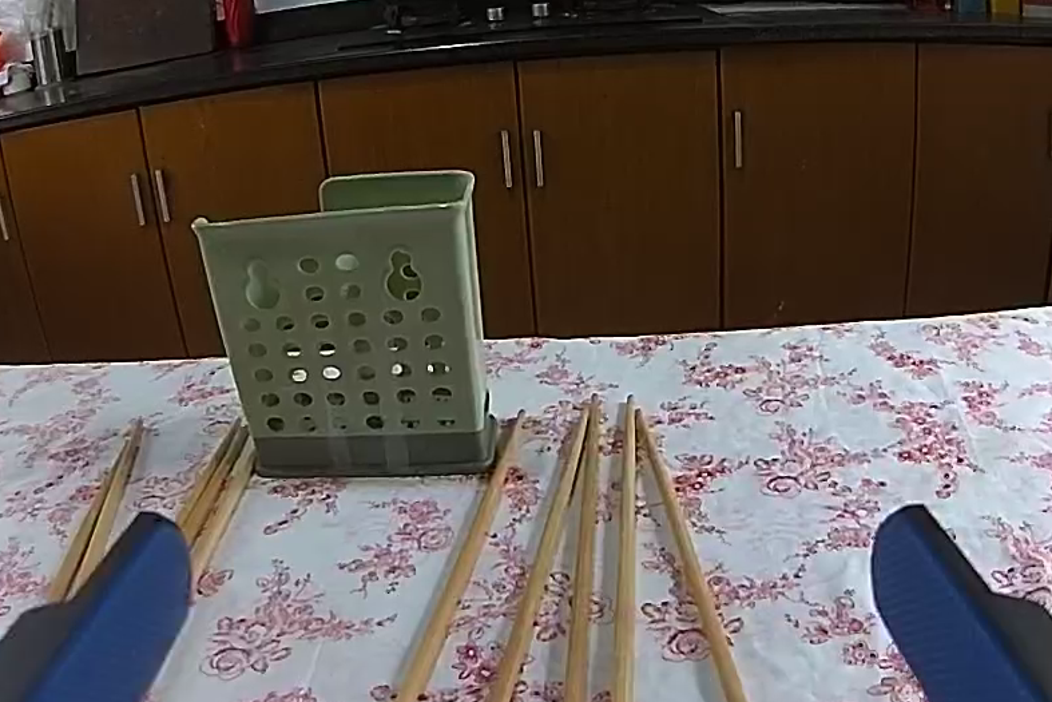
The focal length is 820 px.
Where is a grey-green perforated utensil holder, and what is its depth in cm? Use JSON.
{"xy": [349, 309], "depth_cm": 37.4}
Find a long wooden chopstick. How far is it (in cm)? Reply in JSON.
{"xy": [690, 568], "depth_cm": 31.9}
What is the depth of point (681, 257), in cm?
157.6
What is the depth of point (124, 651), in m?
0.09
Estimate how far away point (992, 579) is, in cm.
29.0
